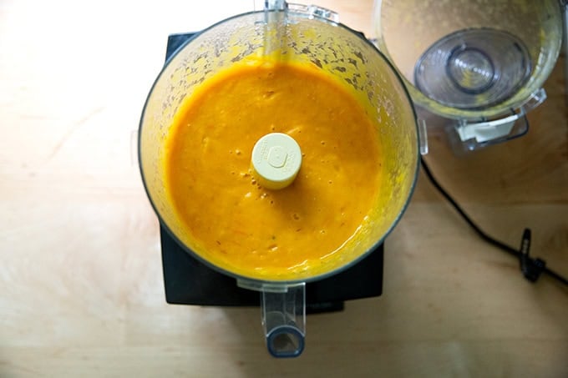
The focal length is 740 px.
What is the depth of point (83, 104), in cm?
74.2
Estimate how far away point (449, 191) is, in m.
0.744
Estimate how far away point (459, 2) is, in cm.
76.6
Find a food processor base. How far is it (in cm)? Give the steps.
Pixel: (230, 294)
Edge pixels: (164, 278), (382, 286)
Size in the image = sqrt((382 - 164)^2 + (286 - 278)^2) = 218 px
Physical size: about 19.5 cm
Depth = focal length * physical size / size in the image = 740 * 19.5 / 218 = 66.2 cm
